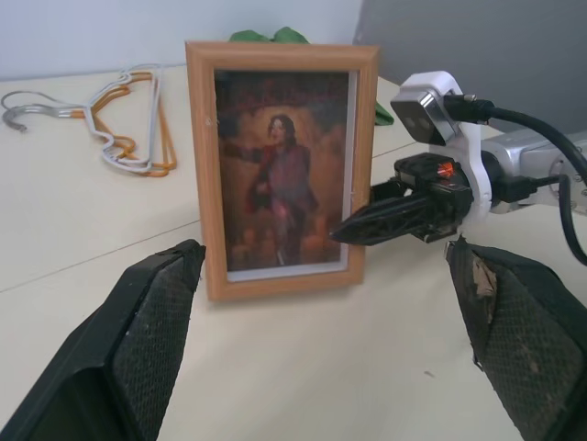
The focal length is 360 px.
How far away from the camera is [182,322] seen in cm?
9.0

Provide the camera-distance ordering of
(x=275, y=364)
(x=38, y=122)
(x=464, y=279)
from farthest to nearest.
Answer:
1. (x=38, y=122)
2. (x=275, y=364)
3. (x=464, y=279)

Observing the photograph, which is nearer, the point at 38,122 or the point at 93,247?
the point at 93,247

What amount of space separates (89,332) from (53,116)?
46.9 cm

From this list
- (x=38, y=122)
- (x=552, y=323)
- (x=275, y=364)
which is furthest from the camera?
(x=38, y=122)

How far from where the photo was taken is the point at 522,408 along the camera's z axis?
0.069 m

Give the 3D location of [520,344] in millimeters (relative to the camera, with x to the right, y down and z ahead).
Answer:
(45, 24, 70)

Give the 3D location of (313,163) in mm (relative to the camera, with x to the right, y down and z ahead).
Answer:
(14, -40, 247)

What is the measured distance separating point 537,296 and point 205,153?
7.74 inches

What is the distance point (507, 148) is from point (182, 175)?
29.6 cm

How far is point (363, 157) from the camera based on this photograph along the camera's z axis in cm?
24.8

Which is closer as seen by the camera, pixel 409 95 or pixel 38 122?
pixel 409 95

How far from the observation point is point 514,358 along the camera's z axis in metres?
0.072

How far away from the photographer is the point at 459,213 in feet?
0.785

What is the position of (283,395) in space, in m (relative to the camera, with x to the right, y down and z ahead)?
(-0.005, 0.106, 0.220)

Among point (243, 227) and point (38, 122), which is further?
point (38, 122)

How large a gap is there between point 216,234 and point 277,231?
0.139ft

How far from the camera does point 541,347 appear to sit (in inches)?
2.54

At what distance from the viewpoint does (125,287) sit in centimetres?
7.2

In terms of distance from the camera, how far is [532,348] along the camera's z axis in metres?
0.067

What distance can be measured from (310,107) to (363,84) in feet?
0.121

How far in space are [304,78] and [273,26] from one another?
583 mm

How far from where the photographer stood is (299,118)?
0.773 ft
